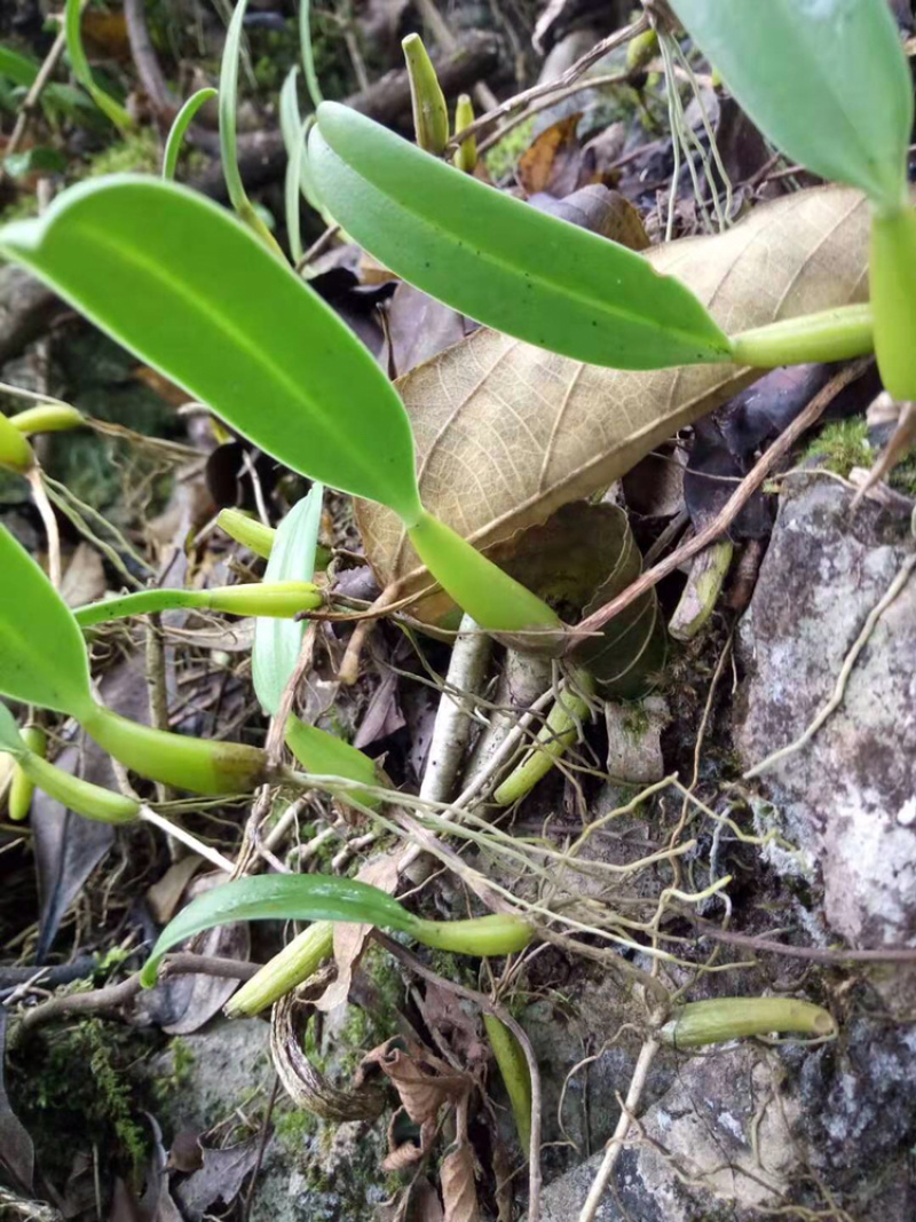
Who is nearer to the camera, the thin white root at (x=455, y=710) or the plant stem at (x=175, y=755)?
A: the plant stem B: the thin white root
A: the plant stem
Which lies at a shorter distance from the camera: the green leaf at (x=504, y=253) or the dead twig at (x=726, y=509)?
A: the dead twig B: the green leaf
B: the green leaf
Depth estimate for the curled dry leaf at (x=597, y=415), please.
A: 38 centimeters B: 26 centimeters
B: 26 centimeters
Measure how far the thin white root at (x=455, y=710) and the dead twig at (x=726, y=509) are from each other.
A: 9 centimeters B: 85 centimeters C: 40 centimeters D: 19 centimeters
A: 9 centimeters
The surface at (x=883, y=932) or the surface at (x=779, y=73), farther from camera?
A: the surface at (x=779, y=73) B: the surface at (x=883, y=932)
B: the surface at (x=883, y=932)
Which one is closer to the lens, the surface at (x=329, y=373) or the surface at (x=68, y=228), in this image?
A: the surface at (x=329, y=373) B: the surface at (x=68, y=228)
B: the surface at (x=68, y=228)
